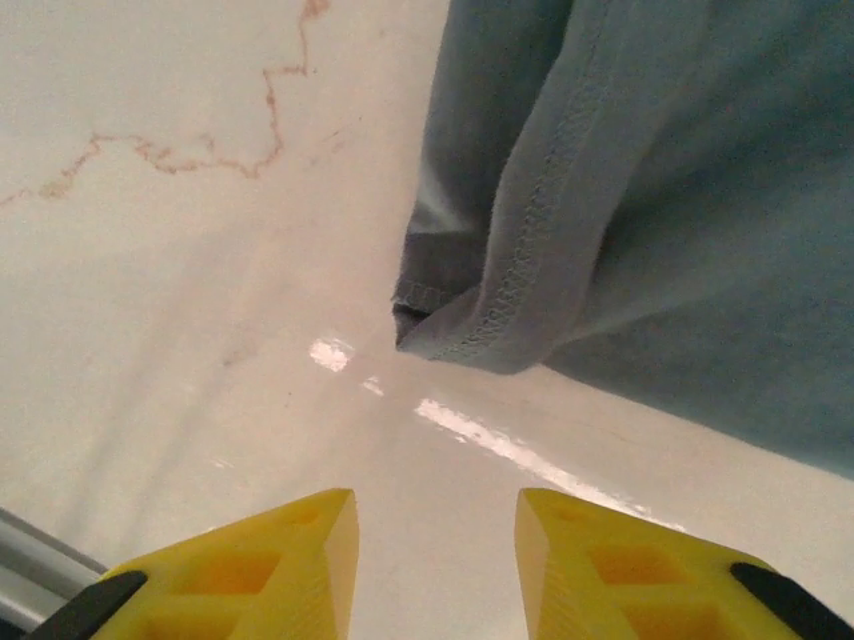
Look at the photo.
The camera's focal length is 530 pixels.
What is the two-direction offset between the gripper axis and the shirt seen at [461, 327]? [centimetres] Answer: right 1 / up 2
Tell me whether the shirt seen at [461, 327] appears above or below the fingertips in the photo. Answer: above
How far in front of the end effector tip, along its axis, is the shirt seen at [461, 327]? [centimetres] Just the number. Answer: 3
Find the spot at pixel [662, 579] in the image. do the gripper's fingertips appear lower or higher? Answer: higher
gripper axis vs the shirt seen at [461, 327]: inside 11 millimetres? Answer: no
